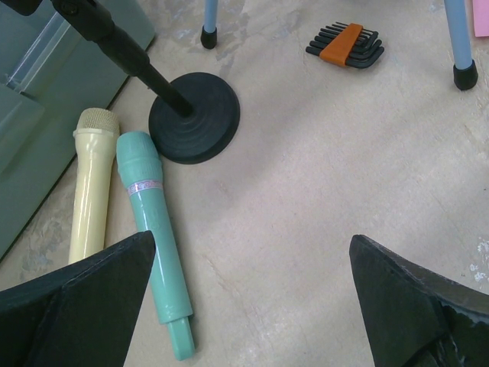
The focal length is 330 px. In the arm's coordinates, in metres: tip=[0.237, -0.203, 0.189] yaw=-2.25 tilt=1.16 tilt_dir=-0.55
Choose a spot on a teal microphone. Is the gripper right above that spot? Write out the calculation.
Teal microphone: at (150, 206)
Where the gripper would land: (311, 264)
Error right in the picture ≈ -0.155 m
Error up in the picture ≈ 0.056 m
Picture right, in the arm's axes = (cos(yaw), sin(yaw)) = (cos(-2.25), sin(-2.25)) = (-0.628, -0.778)
Picture up, in the arm's axes = (-sin(yaw), cos(yaw)) = (0.778, -0.628)
Move = error right · picture right + error up · picture up = -0.155 · (-0.628, -0.778) + 0.056 · (0.778, -0.628) = (0.141, 0.085) m
New position = tip + move = (0.237, -0.203) + (0.141, 0.085) = (0.378, -0.118) m
Distance to move = √(0.141² + 0.085²) = 0.165 m
Lined up (within 0.02 m)? 0.165 ≥ 0.02, so no
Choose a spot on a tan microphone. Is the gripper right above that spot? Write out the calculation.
Tan microphone: at (90, 183)
Where the gripper would land: (311, 264)
Error right in the picture ≈ -0.233 m
Error up in the picture ≈ 0.085 m
Picture right, in the arm's axes = (cos(yaw), sin(yaw)) = (cos(-2.25), sin(-2.25)) = (-0.628, -0.778)
Picture up, in the arm's axes = (-sin(yaw), cos(yaw)) = (0.778, -0.628)
Move = error right · picture right + error up · picture up = -0.233 · (-0.628, -0.778) + 0.085 · (0.778, -0.628) = (0.212, 0.128) m
New position = tip + move = (0.237, -0.203) + (0.212, 0.128) = (0.449, -0.075) m
Distance to move = √(0.212² + 0.128²) = 0.248 m
Lined up (within 0.02 m)? 0.248 ≥ 0.02, so no
